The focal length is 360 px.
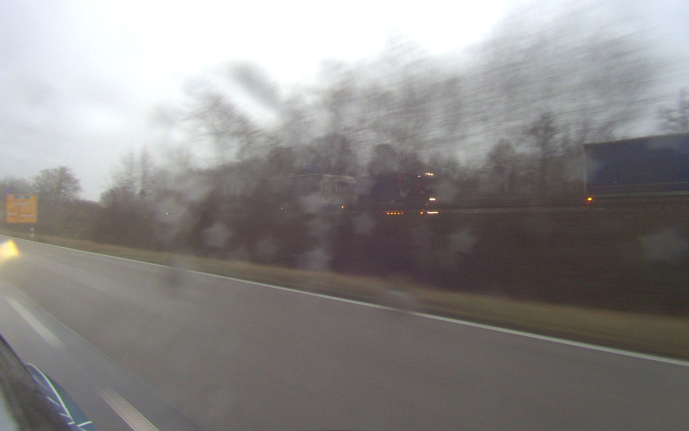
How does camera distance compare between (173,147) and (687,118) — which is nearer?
(687,118)

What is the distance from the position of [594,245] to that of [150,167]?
29926 millimetres

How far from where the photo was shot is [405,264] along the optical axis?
10.8 metres

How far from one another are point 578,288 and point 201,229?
55.1 feet

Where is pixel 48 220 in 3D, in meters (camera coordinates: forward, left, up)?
(45.58, 36.97, -0.78)

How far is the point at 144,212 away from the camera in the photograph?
26.9m

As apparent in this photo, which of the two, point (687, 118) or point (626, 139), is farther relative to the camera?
point (626, 139)

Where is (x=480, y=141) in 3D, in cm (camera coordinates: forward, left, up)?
(1187, -469, 235)

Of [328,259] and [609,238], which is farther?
[328,259]

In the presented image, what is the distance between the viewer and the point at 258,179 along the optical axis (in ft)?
57.9

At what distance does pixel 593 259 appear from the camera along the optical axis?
8.06 m

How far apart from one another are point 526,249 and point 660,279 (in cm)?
260

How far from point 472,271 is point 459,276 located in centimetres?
42

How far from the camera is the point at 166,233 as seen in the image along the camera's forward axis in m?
22.8

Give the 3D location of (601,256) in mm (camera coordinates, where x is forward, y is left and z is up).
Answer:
(8009, -5867, -916)

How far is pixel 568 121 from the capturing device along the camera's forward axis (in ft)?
28.1

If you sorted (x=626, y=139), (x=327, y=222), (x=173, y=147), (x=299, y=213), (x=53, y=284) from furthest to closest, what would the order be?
(x=173, y=147), (x=299, y=213), (x=327, y=222), (x=626, y=139), (x=53, y=284)

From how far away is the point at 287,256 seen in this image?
13.7m

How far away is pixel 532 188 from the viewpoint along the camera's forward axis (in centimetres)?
870

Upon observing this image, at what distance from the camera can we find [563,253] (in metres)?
9.50

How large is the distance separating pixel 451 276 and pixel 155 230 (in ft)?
69.8

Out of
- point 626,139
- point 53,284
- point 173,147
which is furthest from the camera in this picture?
point 173,147

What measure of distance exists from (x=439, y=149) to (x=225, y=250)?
37.9ft
